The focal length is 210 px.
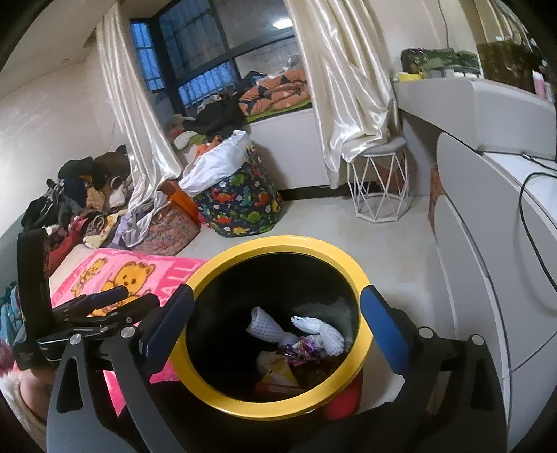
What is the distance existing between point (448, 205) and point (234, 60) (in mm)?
2236

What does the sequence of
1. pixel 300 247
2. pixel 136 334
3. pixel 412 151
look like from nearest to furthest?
1. pixel 136 334
2. pixel 300 247
3. pixel 412 151

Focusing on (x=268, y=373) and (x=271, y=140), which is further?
(x=271, y=140)

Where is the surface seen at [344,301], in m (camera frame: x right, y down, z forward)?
(0.102, 0.110, 0.298)

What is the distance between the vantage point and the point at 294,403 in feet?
0.477

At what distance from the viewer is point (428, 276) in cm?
71.5

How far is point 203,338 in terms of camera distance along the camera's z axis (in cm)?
28.6

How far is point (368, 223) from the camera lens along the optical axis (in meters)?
1.130

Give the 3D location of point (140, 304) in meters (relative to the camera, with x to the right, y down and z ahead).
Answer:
(-0.114, 0.063, 0.144)

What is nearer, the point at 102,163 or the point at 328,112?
the point at 328,112

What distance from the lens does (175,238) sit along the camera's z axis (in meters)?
1.456

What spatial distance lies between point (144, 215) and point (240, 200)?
74.4cm

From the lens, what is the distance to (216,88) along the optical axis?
1923mm

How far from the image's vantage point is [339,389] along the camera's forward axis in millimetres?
148

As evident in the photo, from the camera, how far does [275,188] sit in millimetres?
1600

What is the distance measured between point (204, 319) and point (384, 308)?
0.292 meters

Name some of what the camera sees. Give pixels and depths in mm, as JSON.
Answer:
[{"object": "bin", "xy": [209, 387], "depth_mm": 173}]

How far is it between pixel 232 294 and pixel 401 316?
12.55 inches
